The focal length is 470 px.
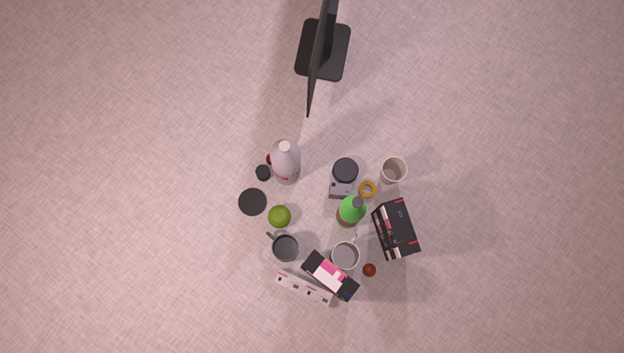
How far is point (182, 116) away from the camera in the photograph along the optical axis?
158.6 centimetres

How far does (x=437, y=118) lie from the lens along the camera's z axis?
161.0cm

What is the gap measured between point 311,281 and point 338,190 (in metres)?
0.30

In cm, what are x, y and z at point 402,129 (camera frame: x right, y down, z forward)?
(30.5, -15.8, 159.7)

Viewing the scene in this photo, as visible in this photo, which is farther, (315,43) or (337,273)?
(337,273)

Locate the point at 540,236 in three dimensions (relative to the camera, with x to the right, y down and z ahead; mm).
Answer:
(741, 194, 1531)

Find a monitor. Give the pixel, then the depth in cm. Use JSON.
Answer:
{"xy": [330, 54], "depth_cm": 161.7}

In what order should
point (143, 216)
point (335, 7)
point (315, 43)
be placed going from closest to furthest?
point (315, 43), point (335, 7), point (143, 216)

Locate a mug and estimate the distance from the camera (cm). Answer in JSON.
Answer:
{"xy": [284, 247], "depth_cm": 149.7}

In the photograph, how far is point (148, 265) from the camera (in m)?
1.48

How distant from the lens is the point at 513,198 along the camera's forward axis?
1.56 meters

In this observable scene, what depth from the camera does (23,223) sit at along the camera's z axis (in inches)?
58.85

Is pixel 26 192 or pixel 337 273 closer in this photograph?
pixel 337 273

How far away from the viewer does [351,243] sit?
54.92 inches

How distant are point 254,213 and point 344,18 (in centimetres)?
76.4

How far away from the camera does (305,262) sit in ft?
4.18

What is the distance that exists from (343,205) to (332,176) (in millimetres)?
235

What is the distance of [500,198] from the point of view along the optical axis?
1555 millimetres

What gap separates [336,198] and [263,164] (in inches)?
10.26

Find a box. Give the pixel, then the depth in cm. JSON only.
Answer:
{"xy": [339, 190], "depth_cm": 146.8}
